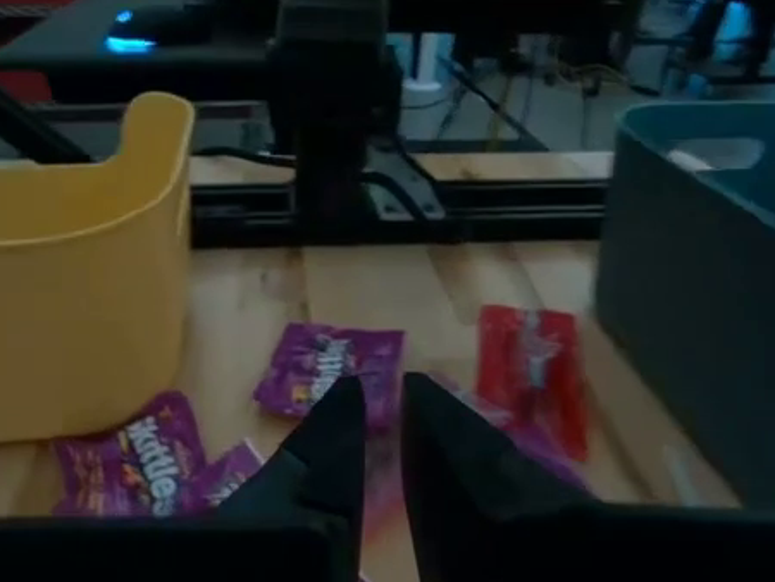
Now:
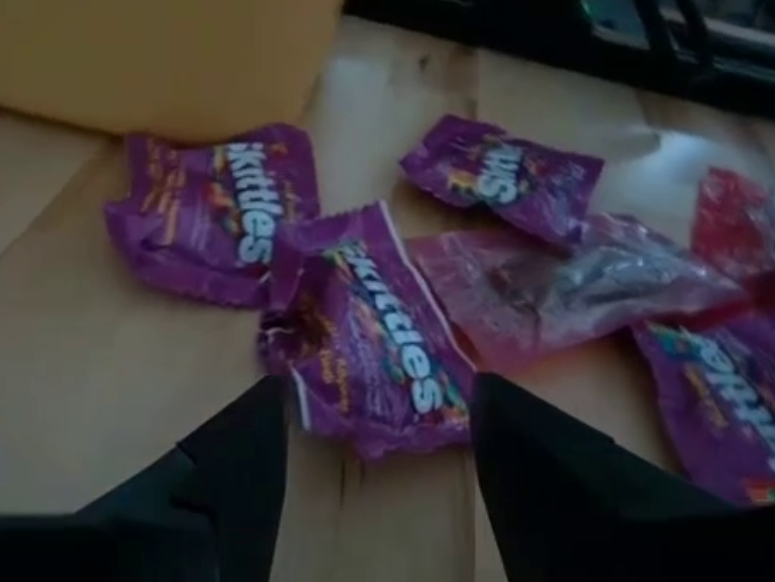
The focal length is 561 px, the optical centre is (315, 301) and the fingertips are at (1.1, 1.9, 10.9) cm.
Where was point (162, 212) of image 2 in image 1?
[92, 507]
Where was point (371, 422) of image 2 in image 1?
out of view
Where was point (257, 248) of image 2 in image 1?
[166, 506]
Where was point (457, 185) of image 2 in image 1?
[299, 398]
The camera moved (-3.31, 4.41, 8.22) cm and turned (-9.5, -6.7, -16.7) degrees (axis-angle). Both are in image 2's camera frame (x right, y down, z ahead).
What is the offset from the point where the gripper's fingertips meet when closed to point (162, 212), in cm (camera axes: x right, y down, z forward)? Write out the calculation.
In image 1: (92, 507)
Lens distortion: small
Without the rotation = (92, 507) rotated by (9.5, 6.7, 16.7) degrees = (138, 345)
Disparity in y = 345 - 212 = 133 px
Pixels from centre = 345 - 301 = 44 px
Depth = (focal length * move down - pixels from centre * move ahead) / disparity = (561 * 4.41 - 44 * 8.22) / 133 = (2474.01 - 361.68) / 133 = 2112.33 / 133 = 15.9 cm
Right of the camera = (x - centre x) * depth / focal length = (162 - 315) * 15.9 / 561 = -4.3 cm
Down from the camera = (y - centre y) * depth / focal length = (212 - 301) * 15.9 / 561 = -2.5 cm
From the fingertips = (right, down, depth) - fingertips = (-4.3, -2.5, 15.9) - (1.1, 1.9, 10.9) = (-5.4, -4.4, 5.0) cm
Between the fingers? no
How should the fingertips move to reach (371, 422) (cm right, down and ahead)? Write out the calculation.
In image 1: out of view, so can't triangulate
Depth ~ 12.0 cm
Right of the camera = (x - centre x) * depth / focal length = (371 - 315) * 12.0 / 561 = 1.2 cm
Down from the camera = (y - centre y) * depth / focal length = (422 - 301) * 12.0 / 561 = 2.6 cm
From the fingertips = (right, down, depth) - fingertips = (1.2, 2.6, 12.0) - (1.1, 1.9, 10.9) = (0.1, 0.7, 1.1) cm
Between the fingers? maybe
